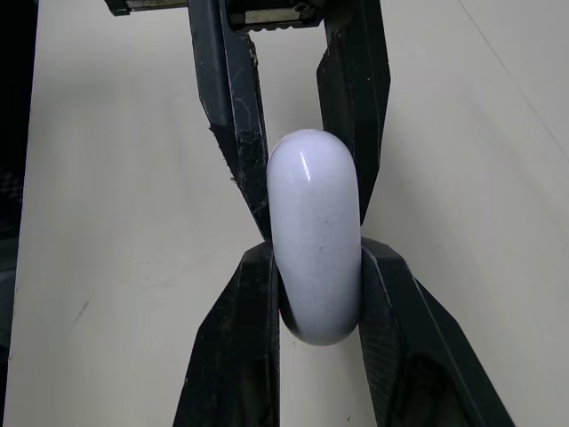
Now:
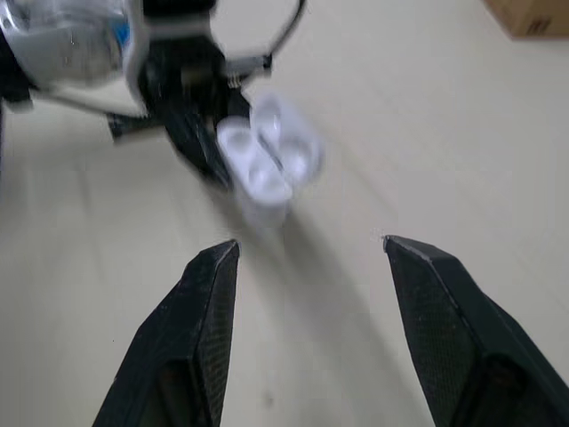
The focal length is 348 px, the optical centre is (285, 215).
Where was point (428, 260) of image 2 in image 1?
on the gripper
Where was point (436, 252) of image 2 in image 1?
on the gripper
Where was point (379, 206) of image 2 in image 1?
[464, 216]
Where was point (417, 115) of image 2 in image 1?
[529, 90]
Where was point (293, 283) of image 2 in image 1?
hidden
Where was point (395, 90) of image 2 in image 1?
[502, 53]
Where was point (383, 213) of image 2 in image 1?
[469, 225]
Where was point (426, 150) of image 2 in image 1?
[535, 142]
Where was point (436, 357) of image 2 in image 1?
on the gripper
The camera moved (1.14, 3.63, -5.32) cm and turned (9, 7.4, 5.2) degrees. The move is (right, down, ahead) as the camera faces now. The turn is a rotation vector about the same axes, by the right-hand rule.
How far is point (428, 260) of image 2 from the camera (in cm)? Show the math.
Same point in image 1: it moves with the camera, so can't triangulate
Depth by eye: about 7.7 cm
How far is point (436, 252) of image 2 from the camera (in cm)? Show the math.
Same point in image 1: it moves with the camera, so can't triangulate
Depth by eye: about 8.2 cm
